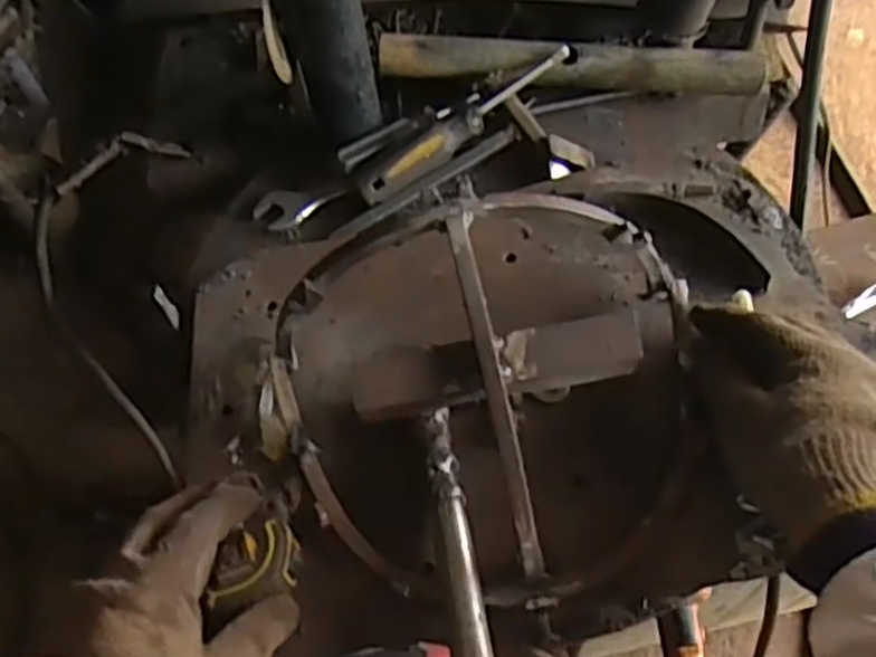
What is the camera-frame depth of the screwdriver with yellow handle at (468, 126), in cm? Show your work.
Edge pixels: (357, 188), (569, 58)
Real size across the view ≈ 18.3 cm
Size in the image = √((569 - 357)² + (188 - 58)²) = 249 px
Focal length ≈ 850 px
Depth = focal length · real size / size in the image = 850 · 18.3 / 249 = 62.5 cm
